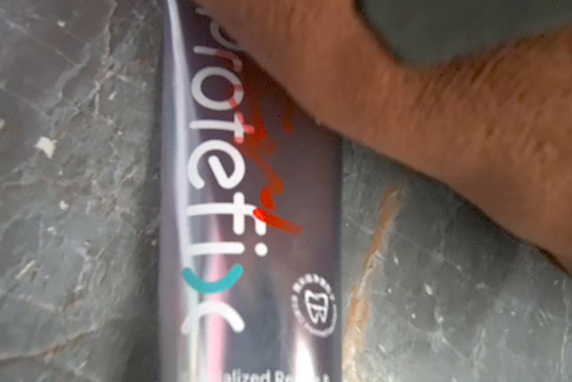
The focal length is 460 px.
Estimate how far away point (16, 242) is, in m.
0.101
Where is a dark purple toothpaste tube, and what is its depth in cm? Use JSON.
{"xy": [249, 275], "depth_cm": 8.7}
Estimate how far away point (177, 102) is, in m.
0.097
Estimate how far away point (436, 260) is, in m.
0.132
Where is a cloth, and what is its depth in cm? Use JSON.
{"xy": [510, 166], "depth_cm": 7.8}
